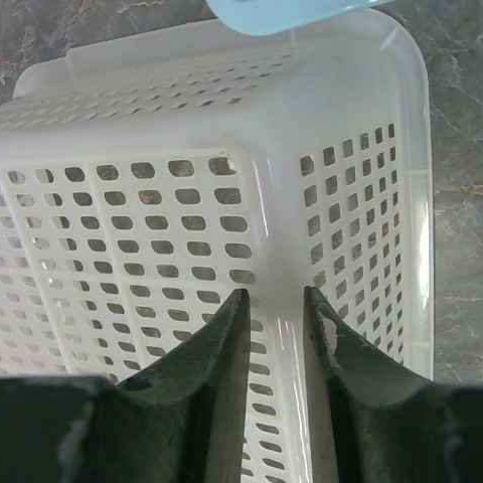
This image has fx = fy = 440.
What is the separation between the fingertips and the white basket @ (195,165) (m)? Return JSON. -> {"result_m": 0.051}
